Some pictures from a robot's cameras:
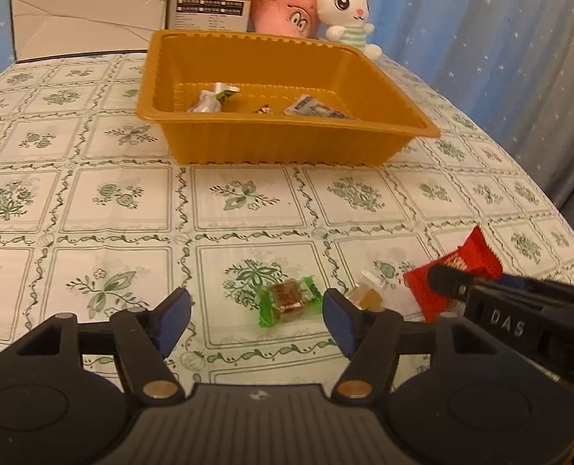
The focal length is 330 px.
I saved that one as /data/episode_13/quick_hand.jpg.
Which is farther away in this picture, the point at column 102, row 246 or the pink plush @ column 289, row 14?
The pink plush @ column 289, row 14.

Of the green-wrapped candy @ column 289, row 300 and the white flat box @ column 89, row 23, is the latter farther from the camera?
Yes.

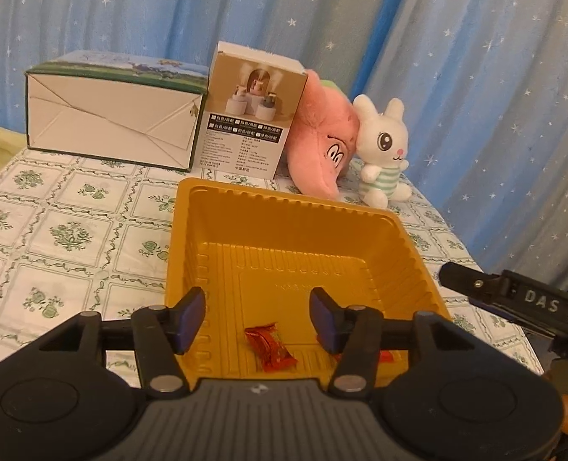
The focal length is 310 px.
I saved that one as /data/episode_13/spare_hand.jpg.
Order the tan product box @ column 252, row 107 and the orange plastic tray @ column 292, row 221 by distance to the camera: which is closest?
The orange plastic tray.

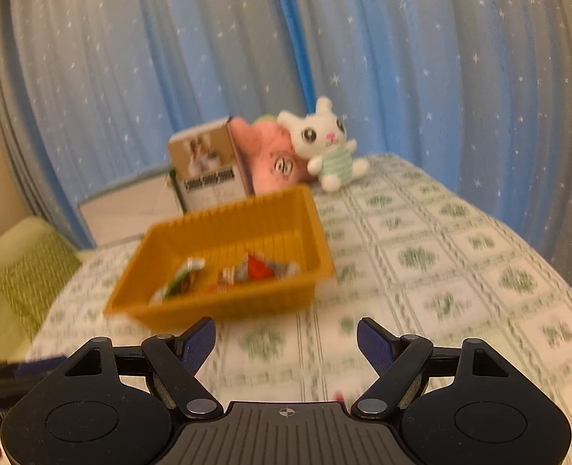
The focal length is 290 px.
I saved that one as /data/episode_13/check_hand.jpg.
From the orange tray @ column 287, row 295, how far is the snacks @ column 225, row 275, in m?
0.116 m.

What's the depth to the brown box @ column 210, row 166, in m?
0.573 m.

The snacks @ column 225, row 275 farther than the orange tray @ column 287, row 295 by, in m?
0.082 m.

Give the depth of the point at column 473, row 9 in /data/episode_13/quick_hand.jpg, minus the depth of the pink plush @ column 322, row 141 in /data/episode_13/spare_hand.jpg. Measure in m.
0.171 m.

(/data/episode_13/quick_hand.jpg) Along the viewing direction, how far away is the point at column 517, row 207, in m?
0.360 m.

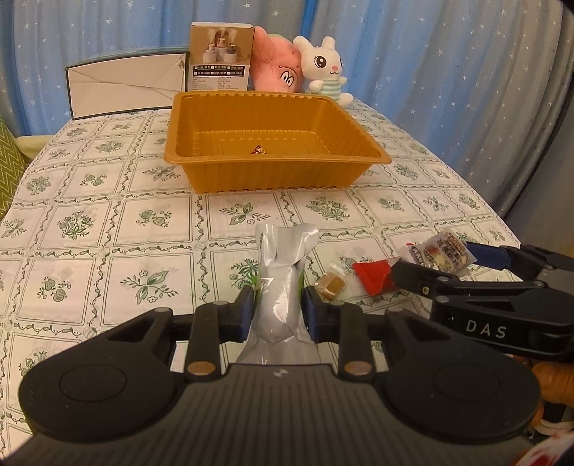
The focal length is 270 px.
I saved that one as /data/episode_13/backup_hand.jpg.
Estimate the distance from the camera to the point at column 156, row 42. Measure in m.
0.656 m.

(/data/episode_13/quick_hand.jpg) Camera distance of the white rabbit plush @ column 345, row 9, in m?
0.469 m.

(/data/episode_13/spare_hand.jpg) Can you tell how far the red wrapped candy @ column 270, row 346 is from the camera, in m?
0.262 m.

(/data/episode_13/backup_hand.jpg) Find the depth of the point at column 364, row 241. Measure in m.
0.292 m.

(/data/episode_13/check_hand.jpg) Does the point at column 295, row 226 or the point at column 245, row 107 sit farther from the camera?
The point at column 245, row 107.

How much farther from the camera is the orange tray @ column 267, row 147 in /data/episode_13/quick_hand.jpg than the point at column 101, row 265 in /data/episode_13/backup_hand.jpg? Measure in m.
0.059 m.

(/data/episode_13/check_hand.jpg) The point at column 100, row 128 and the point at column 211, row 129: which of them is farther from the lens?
The point at column 100, row 128.

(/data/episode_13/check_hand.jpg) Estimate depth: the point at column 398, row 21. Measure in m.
0.586 m.

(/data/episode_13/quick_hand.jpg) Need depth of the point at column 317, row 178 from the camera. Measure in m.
0.297 m.

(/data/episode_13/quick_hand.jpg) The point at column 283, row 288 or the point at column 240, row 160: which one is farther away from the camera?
The point at column 240, row 160.

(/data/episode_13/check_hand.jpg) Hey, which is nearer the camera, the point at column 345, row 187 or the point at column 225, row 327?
The point at column 225, row 327.

